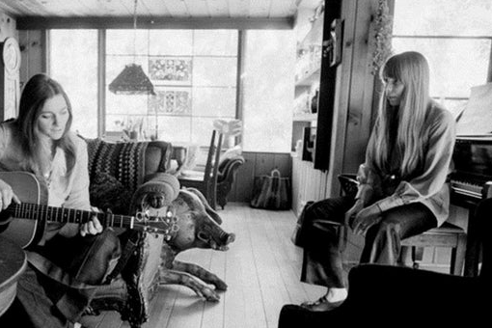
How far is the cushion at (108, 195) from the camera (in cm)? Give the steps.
Edge pixels: (89, 193), (133, 193)
True size ≈ 24.1 cm
Apparent size = 133 - 89 = 44 px
Focal length ≈ 460 px
Distance = focal length × true size / apparent size = 460 × 24.1 / 44 = 252.0 cm
